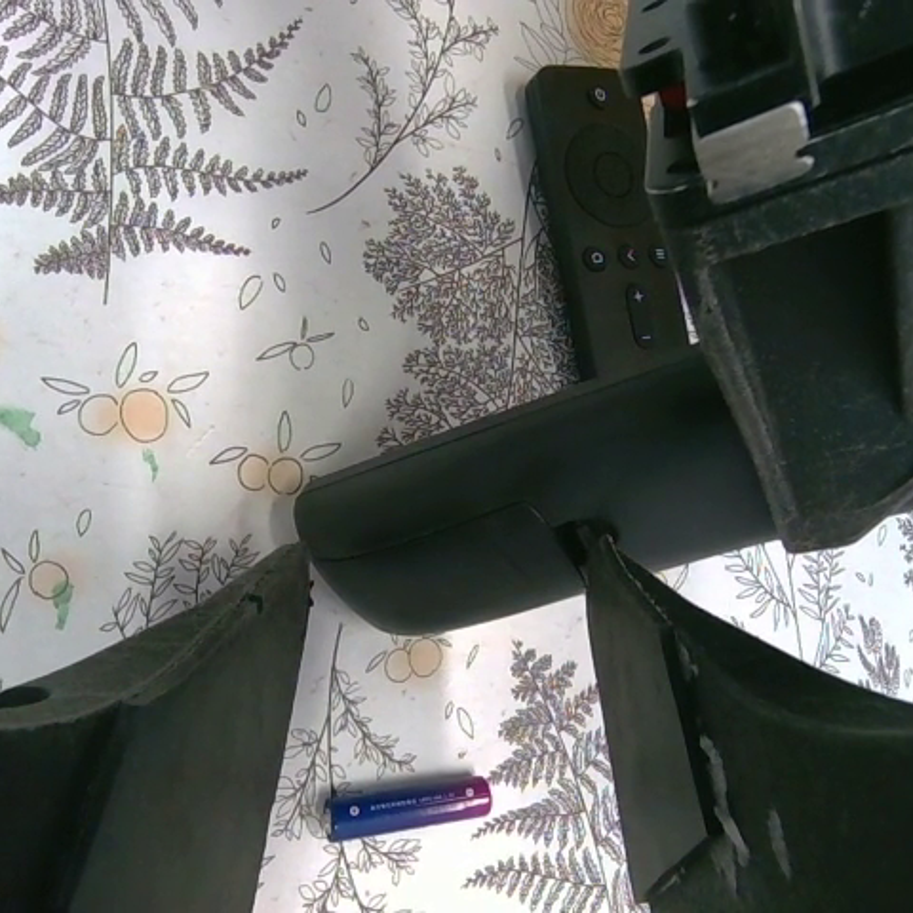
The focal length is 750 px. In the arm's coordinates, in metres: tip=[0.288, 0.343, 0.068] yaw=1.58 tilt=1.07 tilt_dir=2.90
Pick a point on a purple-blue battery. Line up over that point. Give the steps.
Purple-blue battery: pixel (400, 809)
Where the gripper would land: (431, 561)
Error right in the picture ~ 0.007 m, after correcting for the viewing angle (in raw pixels, the point is left of the landing spot)
Error up in the picture ~ -0.061 m
Picture right, in the arm's axes = (cos(yaw), sin(yaw)) = (cos(1.58), sin(1.58)) = (-0.009, 1.000)
Picture up, in the arm's axes = (-sin(yaw), cos(yaw)) = (-1.000, -0.009)
Move = error right * picture right + error up * picture up = 0.007 * (-0.009, 1.000) + (-0.061) * (-1.000, -0.009) = (0.061, 0.008) m
Target = tip + move = (0.288, 0.343) + (0.061, 0.008) = (0.349, 0.351) m
Length of the move = sqrt(0.061**2 + 0.008**2) = 0.062 m
Already lined up (within 0.02 m)? 0.062 >= 0.02, so no
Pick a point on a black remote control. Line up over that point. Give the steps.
Black remote control: pixel (590, 132)
Where the gripper would land: (431, 561)
Error right in the picture ~ 0.062 m
Error up in the picture ~ 0.127 m
Picture right, in the arm's axes = (cos(yaw), sin(yaw)) = (cos(1.58), sin(1.58)) = (-0.009, 1.000)
Picture up, in the arm's axes = (-sin(yaw), cos(yaw)) = (-1.000, -0.009)
Move = error right * picture right + error up * picture up = 0.062 * (-0.009, 1.000) + 0.127 * (-1.000, -0.009) = (-0.128, 0.061) m
Target = tip + move = (0.288, 0.343) + (-0.128, 0.061) = (0.160, 0.404) m
Length of the move = sqrt((-0.128)**2 + 0.061**2) = 0.142 m
Already lined up (within 0.02 m)? 0.142 >= 0.02, so no
